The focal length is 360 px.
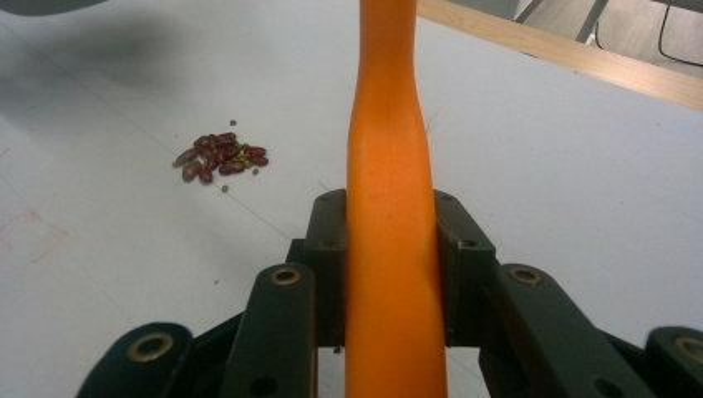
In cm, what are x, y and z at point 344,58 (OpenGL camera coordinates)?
(-0.7, 13.7, -35.2)

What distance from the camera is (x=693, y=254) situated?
0.722 feet

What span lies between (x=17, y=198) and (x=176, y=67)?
0.559ft

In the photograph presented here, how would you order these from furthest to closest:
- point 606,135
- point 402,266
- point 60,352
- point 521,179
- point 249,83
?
1. point 249,83
2. point 606,135
3. point 521,179
4. point 60,352
5. point 402,266

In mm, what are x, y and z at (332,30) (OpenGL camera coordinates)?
(-20, 180, -386)

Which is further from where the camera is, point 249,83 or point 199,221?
point 249,83

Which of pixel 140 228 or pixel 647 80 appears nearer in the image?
pixel 140 228

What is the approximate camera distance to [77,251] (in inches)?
8.73

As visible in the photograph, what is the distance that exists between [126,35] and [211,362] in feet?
1.416

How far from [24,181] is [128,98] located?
10.3 cm

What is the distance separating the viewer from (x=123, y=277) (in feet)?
0.693

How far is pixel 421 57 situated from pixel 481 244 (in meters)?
0.318

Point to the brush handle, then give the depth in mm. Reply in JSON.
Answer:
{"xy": [390, 206], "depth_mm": 89}

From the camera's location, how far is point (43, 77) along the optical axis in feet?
1.101

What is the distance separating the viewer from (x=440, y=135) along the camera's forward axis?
0.286 meters

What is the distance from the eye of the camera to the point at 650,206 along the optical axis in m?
0.242

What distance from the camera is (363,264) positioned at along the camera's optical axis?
8.3 cm

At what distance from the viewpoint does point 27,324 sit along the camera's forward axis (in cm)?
19.4
